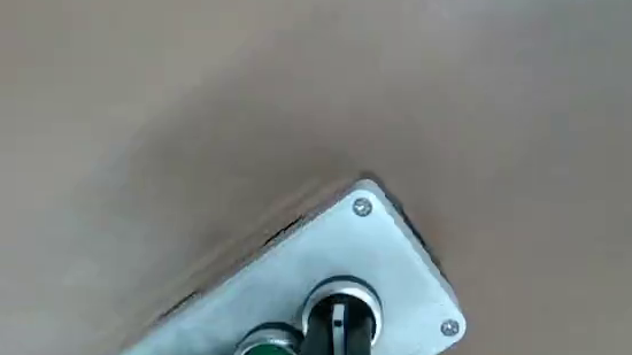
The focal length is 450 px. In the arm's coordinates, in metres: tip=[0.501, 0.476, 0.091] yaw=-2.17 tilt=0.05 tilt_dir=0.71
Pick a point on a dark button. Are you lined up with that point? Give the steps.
Dark button: pixel (337, 305)
Where the gripper would land: (360, 267)
Error right in the image ≈ -0.003 m
Error up in the image ≈ 0.010 m, after correcting for the viewing angle (in raw pixels, the point is below the landing spot)
Image right, in the arm's axes = (cos(yaw), sin(yaw)) = (cos(-2.17), sin(-2.17)) = (-0.564, -0.826)
Image up, in the arm's axes = (-sin(yaw), cos(yaw)) = (0.826, -0.564)
Move = error right * image right + error up * image up = -0.003 * (-0.564, -0.826) + 0.010 * (0.826, -0.564) = (0.010, -0.003) m
Goal = tip + move = (0.501, 0.476) + (0.010, -0.003) = (0.511, 0.473) m
Length of the move = sqrt(0.010^2 + (-0.003)^2) = 0.010 m
Lined up (within 0.02 m)? 0.010 < 0.02, so yes
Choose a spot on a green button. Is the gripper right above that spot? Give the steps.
Green button: pixel (266, 353)
Where the gripper would land: (360, 267)
Error right in the image ≈ -0.029 m
Error up in the image ≈ -0.008 m
Image right, in the arm's axes = (cos(yaw), sin(yaw)) = (cos(-2.17), sin(-2.17)) = (-0.564, -0.826)
Image up, in the arm's axes = (-sin(yaw), cos(yaw)) = (0.826, -0.564)
Move = error right * image right + error up * image up = -0.029 * (-0.564, -0.826) + (-0.008) * (0.826, -0.564) = (0.010, 0.028) m
Goal = tip + move = (0.501, 0.476) + (0.010, 0.028) = (0.511, 0.504) m
Length of the move = sqrt(0.010^2 + 0.028^2) = 0.030 m
Lined up (within 0.02 m)? 0.030 >= 0.02, so no
